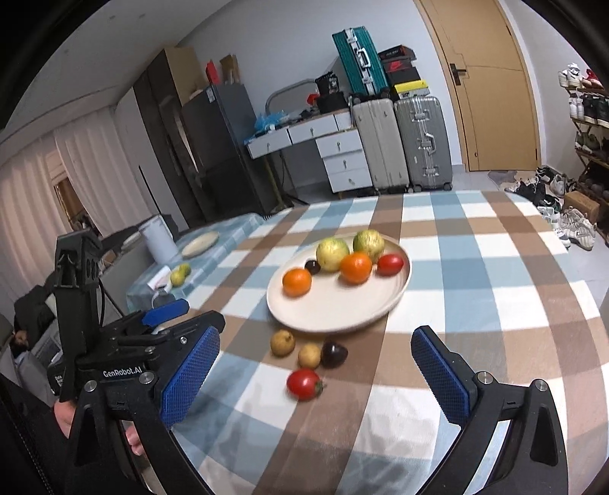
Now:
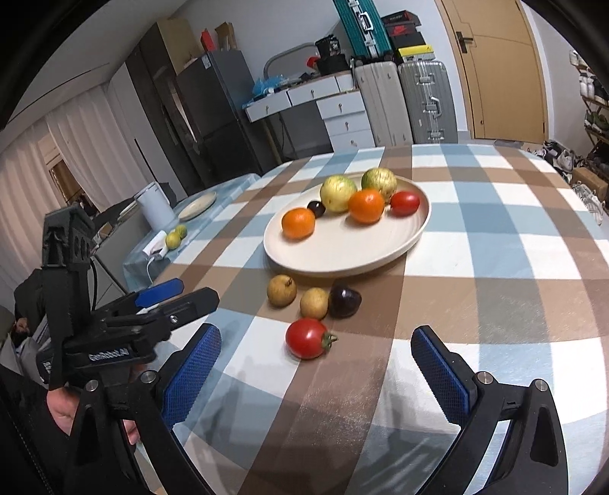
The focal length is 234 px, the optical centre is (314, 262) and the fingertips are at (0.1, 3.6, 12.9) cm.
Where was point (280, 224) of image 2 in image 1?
[281, 282]
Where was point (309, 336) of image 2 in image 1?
[305, 382]
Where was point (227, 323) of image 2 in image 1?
[235, 367]
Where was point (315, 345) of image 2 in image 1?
[310, 389]
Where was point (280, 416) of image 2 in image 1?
[282, 444]
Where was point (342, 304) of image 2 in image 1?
[332, 358]
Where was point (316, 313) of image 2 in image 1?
[311, 365]
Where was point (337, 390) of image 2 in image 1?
[326, 423]
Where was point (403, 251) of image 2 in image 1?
[385, 312]
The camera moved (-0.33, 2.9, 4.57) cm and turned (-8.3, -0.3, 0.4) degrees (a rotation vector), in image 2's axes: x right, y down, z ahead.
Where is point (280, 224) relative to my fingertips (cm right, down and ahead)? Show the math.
Match in image 1: (281, 282)
Lens distortion: small
Corrected for the turn = (281, 282) rotated by (8.3, 0.3, -0.4) degrees = (282, 248)
Parallax in y = 248 − 224 = 24 px
Pixels from centre = 248 − 262 = -14 px
Depth = (focal length × move down − pixels from centre × move ahead) ÷ parallax = (234 × 2.9 − (-14) × 4.57) ÷ 24 = (678.6 − (-63.98)) ÷ 24 = 742.58 ÷ 24 = 30.9 cm
Right of the camera = (x − centre x) × depth ÷ focal length = (280 − 314) × 30.9 ÷ 234 = -4.5 cm
Down from the camera = (y − centre y) × depth ÷ focal length = (224 − 262) × 30.9 ÷ 234 = -5.0 cm
From the fingertips = (right, down, depth) − fingertips = (-4.5, -5.0, 30.9) − (0.1, 3.6, 12.9) = (-4.6, -8.6, 18.0) cm
Would the fingertips close on that exact spot? no
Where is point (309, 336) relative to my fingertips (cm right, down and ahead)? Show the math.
Match in image 1: (305, 382)
Lens distortion: small
Corrected for the turn = (305, 382) rotated by (8.3, 0.3, -0.4) degrees = (307, 342)
Parallax in y = 342 − 336 = 6 px, too small to triangulate
Depth ≈ 16.3 cm
Right of the camera ≈ -0.4 cm
Down from the camera ≈ 5.3 cm
From the fingertips = (right, down, depth) − fingertips = (-0.4, 5.3, 16.3) − (0.1, 3.6, 12.9) = (-0.5, 1.7, 3.4) cm
Would the fingertips close on that exact spot? no
